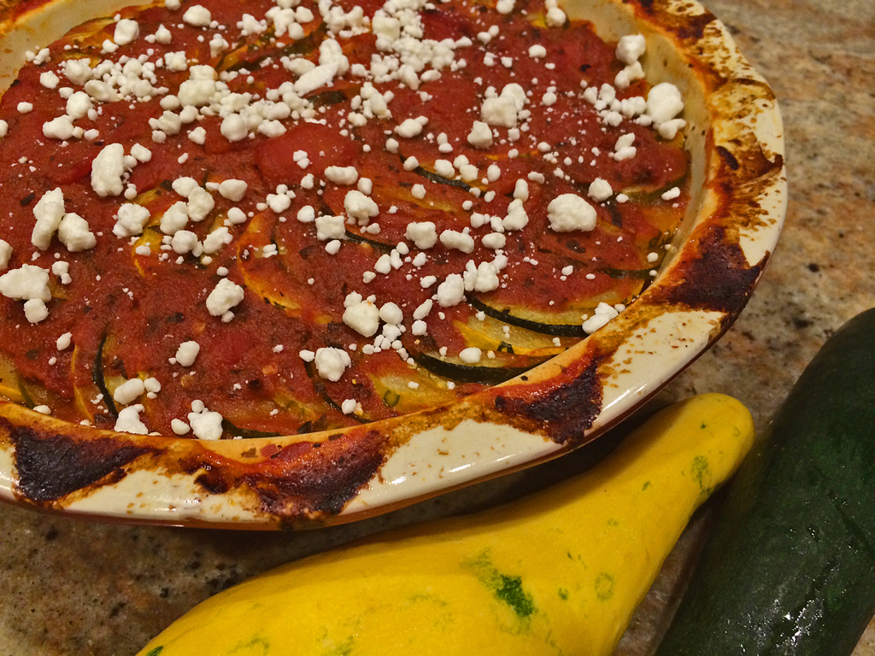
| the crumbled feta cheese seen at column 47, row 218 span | 0.02 metres |
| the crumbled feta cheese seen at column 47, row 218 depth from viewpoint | 0.25 metres |
